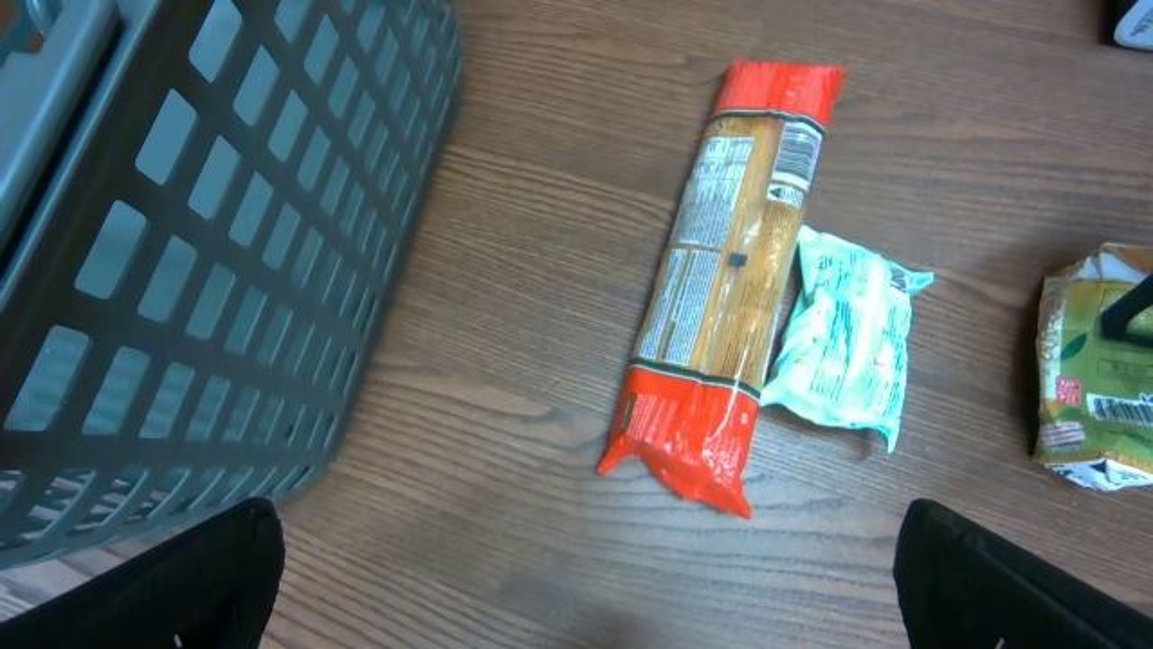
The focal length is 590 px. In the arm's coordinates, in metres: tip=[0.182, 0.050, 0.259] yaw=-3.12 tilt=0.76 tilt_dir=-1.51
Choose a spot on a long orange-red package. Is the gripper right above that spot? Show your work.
Long orange-red package: at (694, 381)
Where the gripper would land: (594, 515)
Error right in the image ≈ 0.057 m
Error up in the image ≈ 0.073 m
Image right, in the arm's axes = (cos(yaw), sin(yaw)) = (cos(-3.12), sin(-3.12)) = (-1.000, -0.022)
Image up, in the arm's axes = (-sin(yaw), cos(yaw)) = (0.022, -1.000)
Move = error right · image right + error up · image up = 0.057 · (-1.000, -0.022) + 0.073 · (0.022, -1.000) = (-0.055, -0.074) m
New position = tip + move = (0.182, 0.050) + (-0.055, -0.074) = (0.127, -0.024) m
Distance to move = √((-0.055)² + (-0.074)²) = 0.092 m
Lined up (within 0.02 m)? 0.092 ≥ 0.02, so no
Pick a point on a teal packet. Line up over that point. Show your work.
Teal packet: at (842, 361)
Where the gripper would land: (594, 515)
Error right in the image ≈ 0.143 m
Error up in the image ≈ 0.085 m
Image right, in the arm's axes = (cos(yaw), sin(yaw)) = (cos(-3.12), sin(-3.12)) = (-1.000, -0.022)
Image up, in the arm's axes = (-sin(yaw), cos(yaw)) = (0.022, -1.000)
Move = error right · image right + error up · image up = 0.143 · (-1.000, -0.022) + 0.085 · (0.022, -1.000) = (-0.141, -0.088) m
New position = tip + move = (0.182, 0.050) + (-0.141, -0.088) = (0.041, -0.038) m
Distance to move = √((-0.141)² + (-0.088)²) = 0.166 m
Lined up before the move (within 0.02 m)? 0.166 ≥ 0.02, so no
